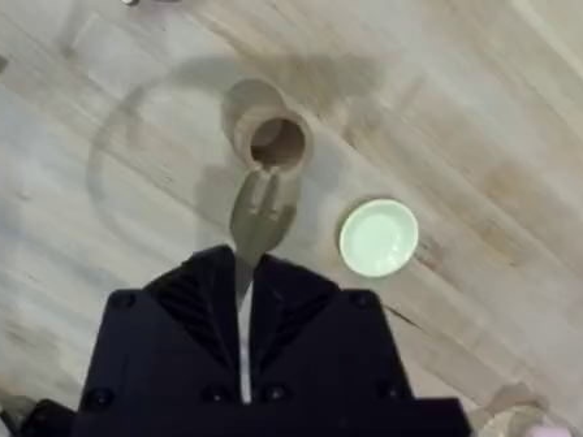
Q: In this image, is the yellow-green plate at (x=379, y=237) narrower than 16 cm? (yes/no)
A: Yes
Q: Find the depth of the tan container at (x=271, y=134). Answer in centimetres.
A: 39.9 cm
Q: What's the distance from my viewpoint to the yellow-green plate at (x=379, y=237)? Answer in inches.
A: 18.5 in
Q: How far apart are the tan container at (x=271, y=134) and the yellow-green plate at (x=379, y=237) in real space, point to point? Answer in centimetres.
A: 15.8 cm
